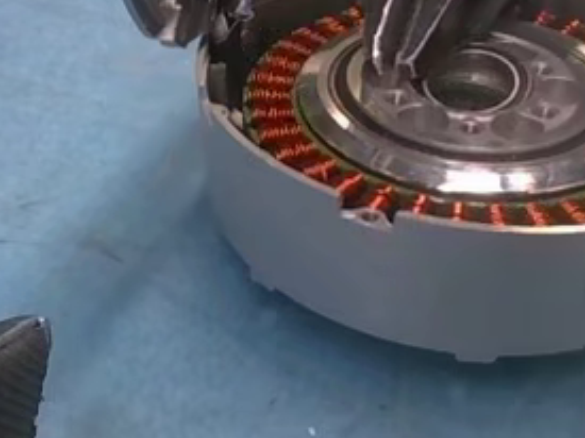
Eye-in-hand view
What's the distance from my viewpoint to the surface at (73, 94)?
19.5 cm
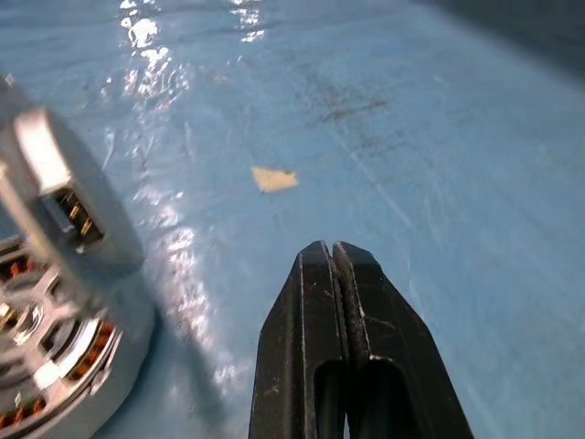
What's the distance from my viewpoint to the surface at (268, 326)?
7.4 cm
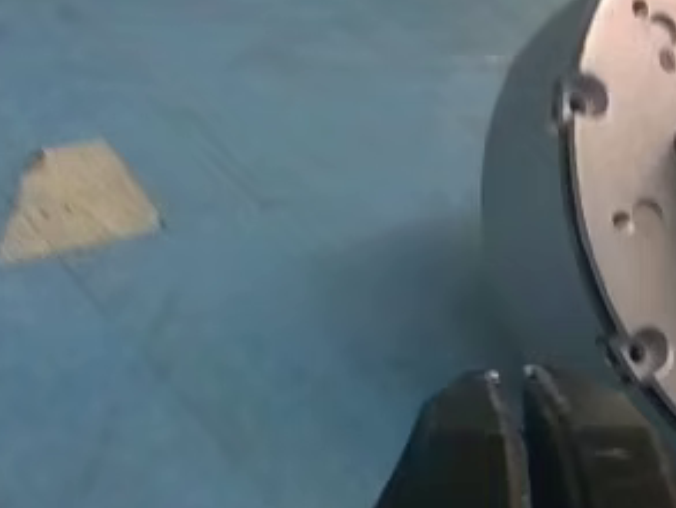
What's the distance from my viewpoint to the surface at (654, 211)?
11.7 cm
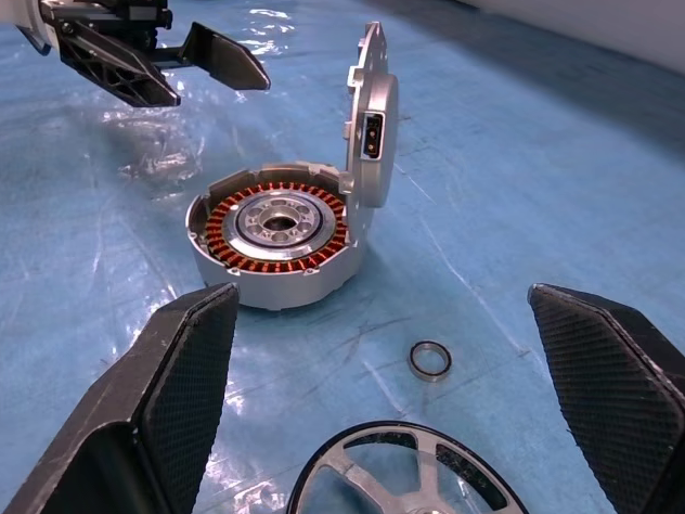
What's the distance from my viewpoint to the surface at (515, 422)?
17.5 cm
